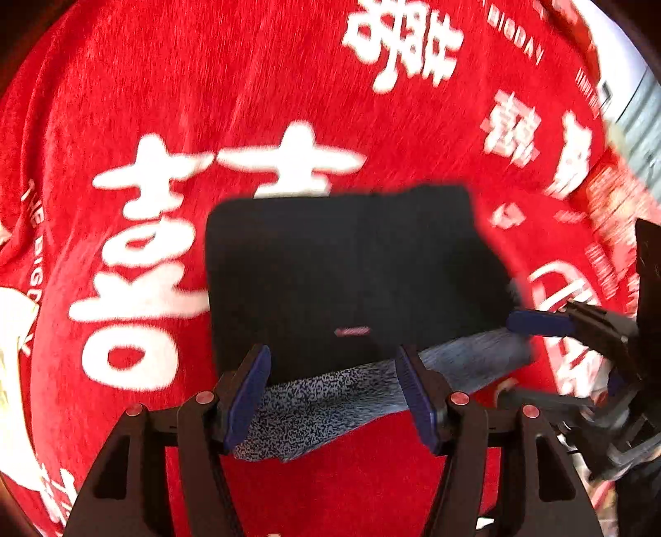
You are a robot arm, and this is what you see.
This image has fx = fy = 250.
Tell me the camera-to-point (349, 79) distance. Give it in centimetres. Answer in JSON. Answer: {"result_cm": 23.1}
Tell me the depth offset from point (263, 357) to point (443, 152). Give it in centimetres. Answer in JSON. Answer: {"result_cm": 24.6}
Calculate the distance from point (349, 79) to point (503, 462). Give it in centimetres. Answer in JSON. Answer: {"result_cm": 34.9}
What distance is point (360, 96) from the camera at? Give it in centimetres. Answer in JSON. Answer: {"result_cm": 24.9}
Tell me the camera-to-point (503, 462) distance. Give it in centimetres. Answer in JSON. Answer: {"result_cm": 5.4}
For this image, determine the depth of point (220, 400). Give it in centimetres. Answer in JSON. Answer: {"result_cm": 7.2}
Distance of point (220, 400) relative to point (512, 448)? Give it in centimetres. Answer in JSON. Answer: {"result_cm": 9.7}
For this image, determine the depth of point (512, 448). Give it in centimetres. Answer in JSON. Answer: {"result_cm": 5.3}
